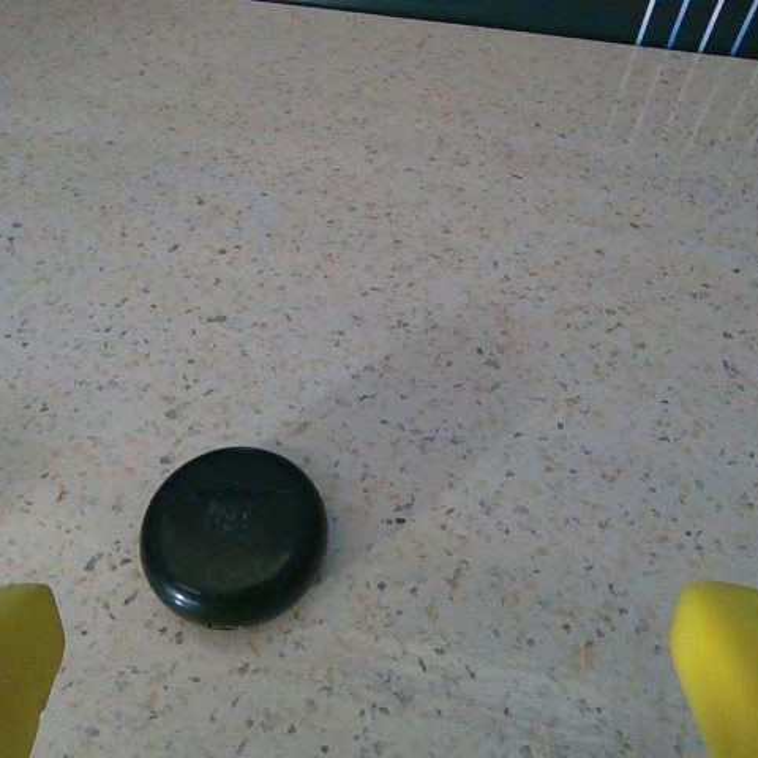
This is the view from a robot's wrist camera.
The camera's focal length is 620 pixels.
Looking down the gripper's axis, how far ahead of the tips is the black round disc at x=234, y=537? 5.4 centimetres forward.
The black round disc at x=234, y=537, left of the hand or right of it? Left, as far as I can tell.
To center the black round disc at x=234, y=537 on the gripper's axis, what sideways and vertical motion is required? It's 3.2 centimetres left and 3.1 centimetres down in the gripper's frame.
